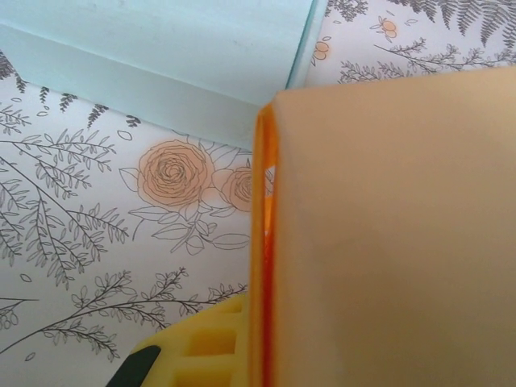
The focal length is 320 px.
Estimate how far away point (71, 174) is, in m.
0.163
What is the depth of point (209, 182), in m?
0.172
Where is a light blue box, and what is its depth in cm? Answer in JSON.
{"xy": [192, 66], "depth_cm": 14.6}
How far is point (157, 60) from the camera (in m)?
0.144
